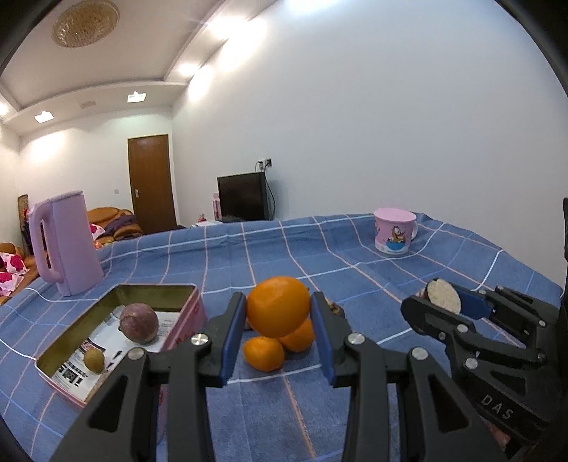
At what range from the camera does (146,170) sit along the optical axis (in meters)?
3.524

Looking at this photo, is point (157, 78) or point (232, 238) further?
point (157, 78)

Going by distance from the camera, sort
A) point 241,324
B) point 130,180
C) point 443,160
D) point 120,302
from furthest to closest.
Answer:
point 130,180 → point 443,160 → point 120,302 → point 241,324

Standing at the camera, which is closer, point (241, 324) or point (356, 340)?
point (356, 340)

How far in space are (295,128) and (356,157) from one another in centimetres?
55.3

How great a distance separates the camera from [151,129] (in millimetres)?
3370

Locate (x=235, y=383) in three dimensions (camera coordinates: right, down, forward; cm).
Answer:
(-3.8, 12.6, 16.3)

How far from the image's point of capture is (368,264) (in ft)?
1.230

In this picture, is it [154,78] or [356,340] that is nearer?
[356,340]

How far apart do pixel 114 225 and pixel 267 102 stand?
2.882m

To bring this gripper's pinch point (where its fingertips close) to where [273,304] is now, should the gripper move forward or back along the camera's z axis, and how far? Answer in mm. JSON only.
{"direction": "back", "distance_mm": 19}

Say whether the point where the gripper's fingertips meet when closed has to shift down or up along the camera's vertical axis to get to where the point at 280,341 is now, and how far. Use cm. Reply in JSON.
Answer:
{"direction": "down", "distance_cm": 5.7}

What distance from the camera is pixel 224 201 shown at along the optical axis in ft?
7.152

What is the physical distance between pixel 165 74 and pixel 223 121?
1786mm

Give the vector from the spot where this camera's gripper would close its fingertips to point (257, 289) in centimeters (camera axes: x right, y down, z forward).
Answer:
(-1.1, -0.9, -1.1)

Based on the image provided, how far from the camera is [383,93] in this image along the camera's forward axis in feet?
2.878

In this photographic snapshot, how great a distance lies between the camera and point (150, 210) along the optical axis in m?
3.754

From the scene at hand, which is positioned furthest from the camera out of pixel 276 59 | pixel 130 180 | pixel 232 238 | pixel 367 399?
pixel 130 180

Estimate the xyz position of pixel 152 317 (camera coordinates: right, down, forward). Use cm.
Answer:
(-14.4, 8.5, 21.0)

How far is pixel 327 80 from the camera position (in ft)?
3.623

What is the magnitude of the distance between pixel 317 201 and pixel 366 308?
128.2cm

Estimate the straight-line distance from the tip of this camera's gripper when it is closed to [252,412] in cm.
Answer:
10.2

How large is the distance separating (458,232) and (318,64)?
1423 millimetres

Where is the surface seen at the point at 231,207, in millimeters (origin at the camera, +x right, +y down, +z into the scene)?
(-462, -350, 2098)

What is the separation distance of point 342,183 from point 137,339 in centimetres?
132.2

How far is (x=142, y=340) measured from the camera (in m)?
0.193

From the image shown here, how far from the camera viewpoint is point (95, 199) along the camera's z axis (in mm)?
2890
